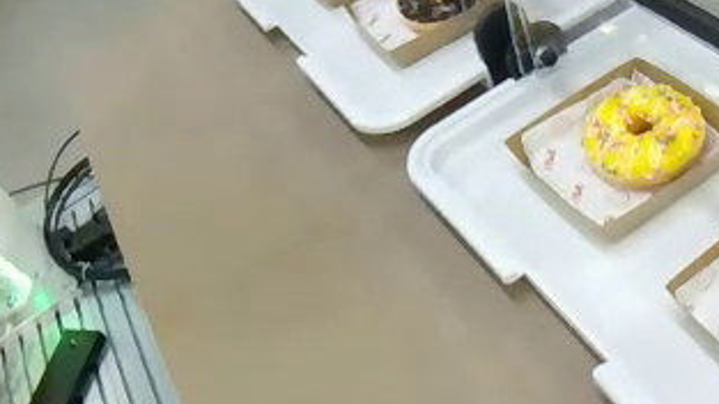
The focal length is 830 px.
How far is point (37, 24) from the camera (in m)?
3.44
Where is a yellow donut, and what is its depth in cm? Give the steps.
Pixel: (644, 131)
Edge pixels: (584, 136), (704, 136)
Size in the image = 704 - 584 = 120 px
Physical size: about 9.3 cm
Distance = focal length * physical size / size in the image = 830 * 9.3 / 120 = 64.3 cm
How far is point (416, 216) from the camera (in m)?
0.68
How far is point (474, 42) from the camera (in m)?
0.79
